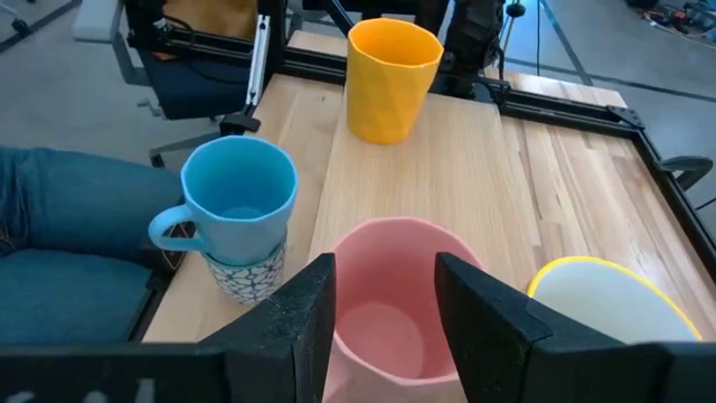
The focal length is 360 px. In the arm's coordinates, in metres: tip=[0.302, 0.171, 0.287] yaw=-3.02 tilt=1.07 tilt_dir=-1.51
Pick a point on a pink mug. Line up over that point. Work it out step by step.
Pink mug: pixel (408, 354)
Spot straight below the gripper: below the image
Error right in the image ≈ 0.047 m
Error up in the image ≈ 0.027 m
Image right, in the arm's axes = (cos(yaw), sin(yaw)) = (cos(-3.02), sin(-3.02)) = (-0.993, -0.121)
Image up, in the arm's axes = (-sin(yaw), cos(yaw)) = (0.121, -0.993)
Move = error right * image right + error up * image up = 0.047 * (-0.993, -0.121) + 0.027 * (0.121, -0.993) = (-0.043, -0.032) m
Goal = tip + move = (0.302, 0.171) + (-0.043, -0.032) = (0.259, 0.139) m
Distance to move = sqrt((-0.043)^2 + (-0.032)^2) = 0.054 m
Lined up to begin with (within 0.02 m)? 0.054 >= 0.02, so no
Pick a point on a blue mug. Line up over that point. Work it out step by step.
Blue mug: pixel (239, 175)
Spot straight below the gripper: below the image
Error right in the image ≈ -0.097 m
Error up in the image ≈ 0.177 m
Image right, in the arm's axes = (cos(yaw), sin(yaw)) = (cos(-3.02), sin(-3.02)) = (-0.993, -0.121)
Image up, in the arm's axes = (-sin(yaw), cos(yaw)) = (0.121, -0.993)
Move = error right * image right + error up * image up = -0.097 * (-0.993, -0.121) + 0.177 * (0.121, -0.993) = (0.118, -0.164) m
Goal = tip + move = (0.302, 0.171) + (0.118, -0.164) = (0.420, 0.007) m
Distance to move = sqrt(0.118^2 + (-0.164)^2) = 0.202 m
Lined up to begin with (within 0.02 m)? 0.202 >= 0.02, so no
